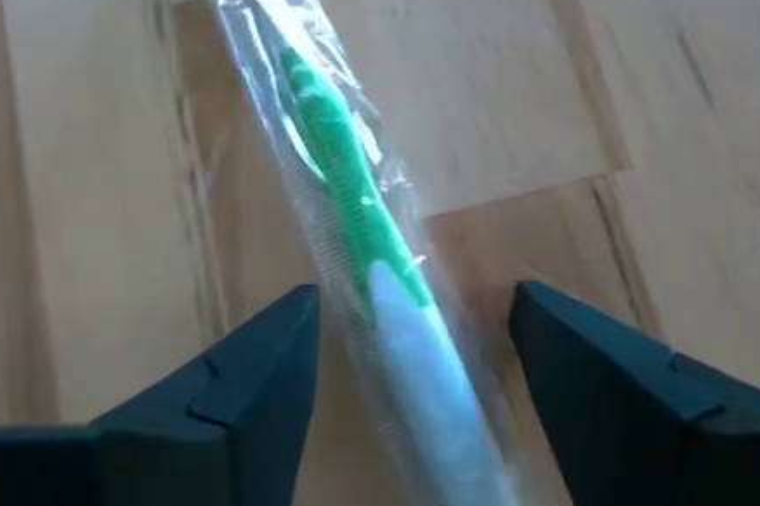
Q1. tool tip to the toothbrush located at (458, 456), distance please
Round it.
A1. 3 centimeters

